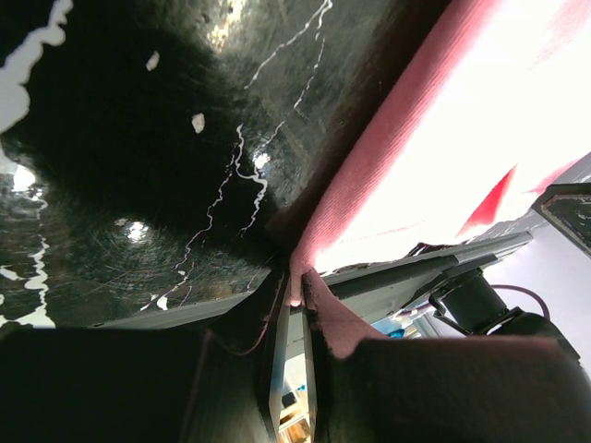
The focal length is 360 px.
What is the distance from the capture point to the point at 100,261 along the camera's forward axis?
0.088 metres

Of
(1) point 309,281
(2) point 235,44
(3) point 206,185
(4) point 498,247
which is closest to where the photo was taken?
(2) point 235,44

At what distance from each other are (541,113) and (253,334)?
13.7 centimetres

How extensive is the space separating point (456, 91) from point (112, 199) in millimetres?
86

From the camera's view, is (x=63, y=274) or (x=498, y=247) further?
(x=498, y=247)

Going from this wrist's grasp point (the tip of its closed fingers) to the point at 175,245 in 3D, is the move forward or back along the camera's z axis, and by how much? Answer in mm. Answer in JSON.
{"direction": "back", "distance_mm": 51}

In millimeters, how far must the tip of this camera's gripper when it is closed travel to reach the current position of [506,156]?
105

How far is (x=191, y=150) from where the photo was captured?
0.239 feet

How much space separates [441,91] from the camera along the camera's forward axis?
0.086 meters

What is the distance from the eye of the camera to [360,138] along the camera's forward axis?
0.326 ft

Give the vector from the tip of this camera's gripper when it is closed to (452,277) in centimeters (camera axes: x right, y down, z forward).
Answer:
(18.1, 4.1, 26.4)

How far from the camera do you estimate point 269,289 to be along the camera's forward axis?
112mm

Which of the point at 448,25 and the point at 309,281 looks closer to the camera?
the point at 448,25

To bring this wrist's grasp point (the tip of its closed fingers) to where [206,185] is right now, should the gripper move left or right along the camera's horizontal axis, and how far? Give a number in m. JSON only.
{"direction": "left", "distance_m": 0.019}

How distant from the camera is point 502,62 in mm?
93

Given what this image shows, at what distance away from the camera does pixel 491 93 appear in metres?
0.103

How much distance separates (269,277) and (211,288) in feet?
0.078

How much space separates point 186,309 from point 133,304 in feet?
0.092

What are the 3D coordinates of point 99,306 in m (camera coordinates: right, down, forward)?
(-0.058, 0.024, 0.104)

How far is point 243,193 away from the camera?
94 millimetres

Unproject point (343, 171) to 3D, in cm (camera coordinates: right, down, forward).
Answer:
(1.4, -1.6, 10.6)

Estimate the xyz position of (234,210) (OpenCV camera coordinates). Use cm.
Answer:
(-1.7, -0.4, 9.8)

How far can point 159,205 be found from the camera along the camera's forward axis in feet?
0.267

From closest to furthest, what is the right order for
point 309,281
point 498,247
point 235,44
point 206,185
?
1. point 235,44
2. point 206,185
3. point 309,281
4. point 498,247

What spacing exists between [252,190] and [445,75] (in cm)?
5.4

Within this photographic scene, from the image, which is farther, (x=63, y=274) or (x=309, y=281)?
(x=309, y=281)
